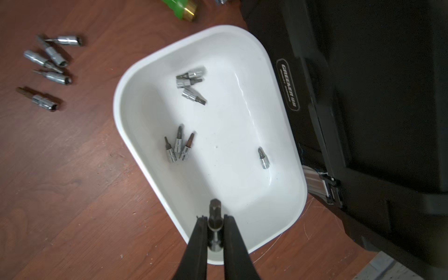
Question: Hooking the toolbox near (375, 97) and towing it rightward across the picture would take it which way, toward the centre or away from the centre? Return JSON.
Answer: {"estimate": "away from the centre"}

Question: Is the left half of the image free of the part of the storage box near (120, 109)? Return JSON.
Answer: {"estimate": "no"}

